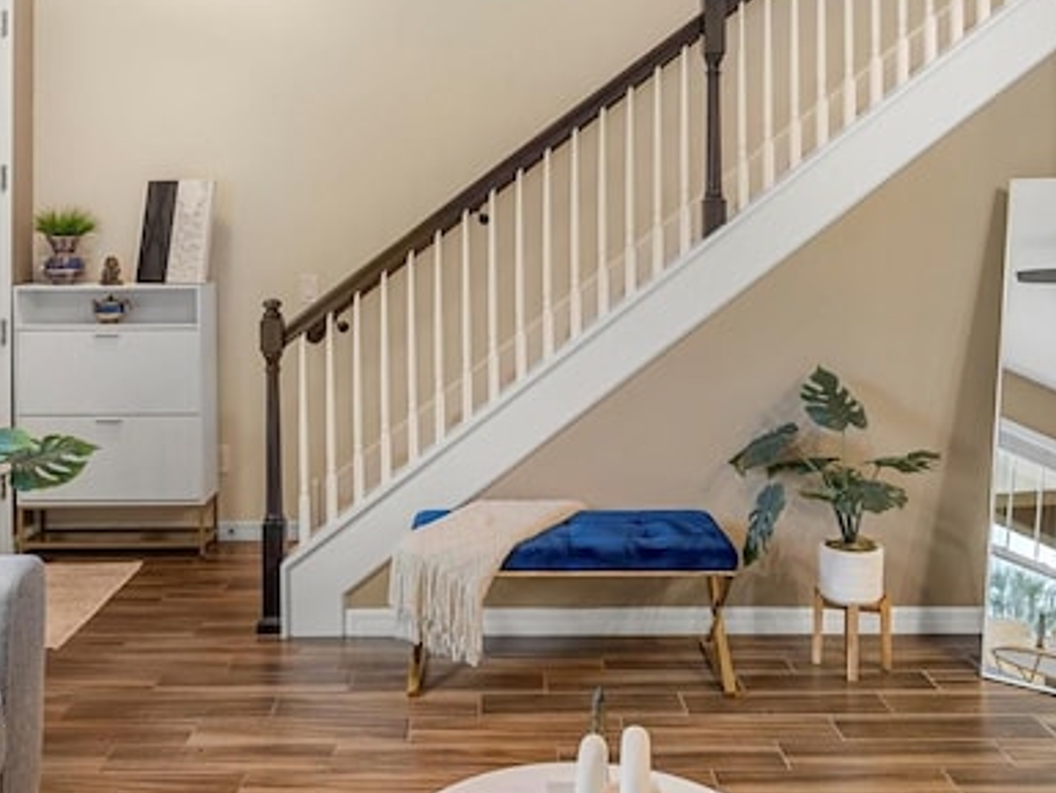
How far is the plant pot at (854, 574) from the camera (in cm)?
357.8
